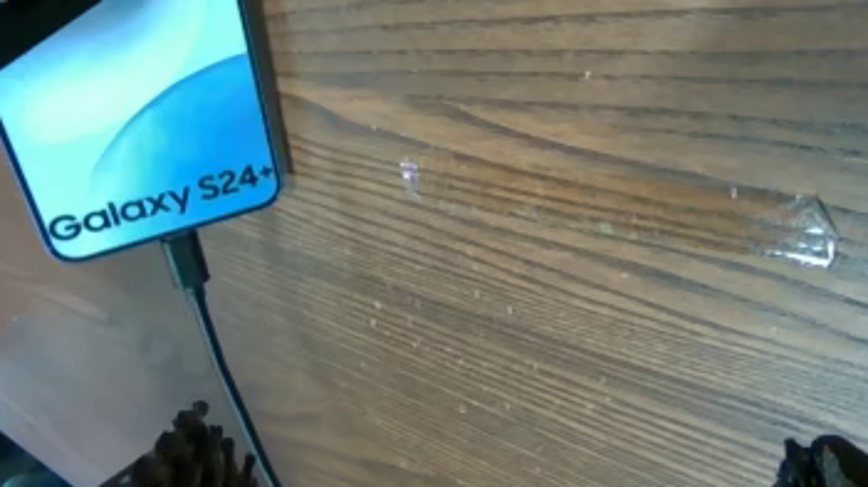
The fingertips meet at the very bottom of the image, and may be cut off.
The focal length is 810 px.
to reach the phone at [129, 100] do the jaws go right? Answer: no
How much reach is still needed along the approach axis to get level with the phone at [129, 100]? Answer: The gripper's remaining advance to be level with the phone at [129, 100] is 16.3 centimetres.
